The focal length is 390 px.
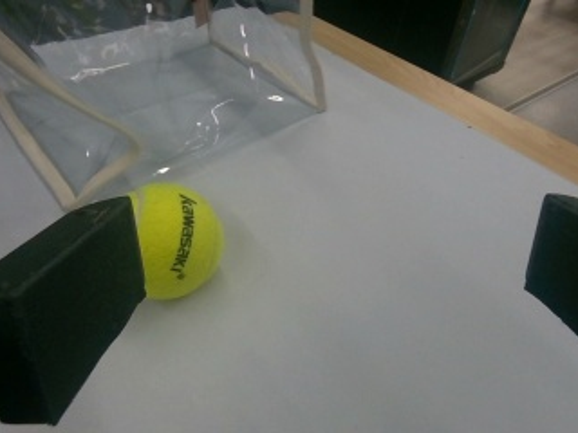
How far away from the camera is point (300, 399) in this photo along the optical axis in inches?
7.94

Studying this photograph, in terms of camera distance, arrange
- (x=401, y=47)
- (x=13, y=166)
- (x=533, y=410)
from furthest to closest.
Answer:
(x=401, y=47) > (x=13, y=166) > (x=533, y=410)

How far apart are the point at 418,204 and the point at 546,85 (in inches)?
80.85

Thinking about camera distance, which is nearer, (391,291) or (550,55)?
(391,291)

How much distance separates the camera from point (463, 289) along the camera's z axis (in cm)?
24.9

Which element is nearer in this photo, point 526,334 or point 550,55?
point 526,334

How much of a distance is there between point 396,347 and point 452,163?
0.614ft

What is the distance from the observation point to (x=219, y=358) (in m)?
0.217

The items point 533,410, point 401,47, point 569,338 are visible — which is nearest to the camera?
point 533,410

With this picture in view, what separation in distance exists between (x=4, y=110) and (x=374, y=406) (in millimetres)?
407

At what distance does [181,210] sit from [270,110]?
0.209 m

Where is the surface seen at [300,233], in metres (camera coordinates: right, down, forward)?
(0.009, 0.012, 0.280)

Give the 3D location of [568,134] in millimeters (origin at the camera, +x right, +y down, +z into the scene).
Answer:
(1163, -343, 1573)

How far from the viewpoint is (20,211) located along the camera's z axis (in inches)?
11.37

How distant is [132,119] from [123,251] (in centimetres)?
33.0

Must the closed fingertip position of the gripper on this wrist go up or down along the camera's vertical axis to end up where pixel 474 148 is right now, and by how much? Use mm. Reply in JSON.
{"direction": "up", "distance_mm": 69}

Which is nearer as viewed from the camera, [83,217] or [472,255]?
[83,217]

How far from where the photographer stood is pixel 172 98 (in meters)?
0.405

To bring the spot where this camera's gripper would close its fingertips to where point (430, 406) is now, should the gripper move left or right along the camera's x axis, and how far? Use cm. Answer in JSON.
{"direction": "right", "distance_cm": 6.0}

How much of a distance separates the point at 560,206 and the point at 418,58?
5.383 feet

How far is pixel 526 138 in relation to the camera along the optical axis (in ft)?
1.273

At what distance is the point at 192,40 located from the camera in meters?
0.506

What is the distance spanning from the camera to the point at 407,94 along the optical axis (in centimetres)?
41.6

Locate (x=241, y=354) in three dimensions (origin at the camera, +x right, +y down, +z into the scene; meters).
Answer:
(-0.026, 0.076, 0.218)

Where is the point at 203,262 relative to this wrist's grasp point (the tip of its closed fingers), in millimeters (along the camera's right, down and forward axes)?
(-60, 18, 103)

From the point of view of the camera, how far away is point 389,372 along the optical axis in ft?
0.695

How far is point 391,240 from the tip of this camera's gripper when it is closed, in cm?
17.6
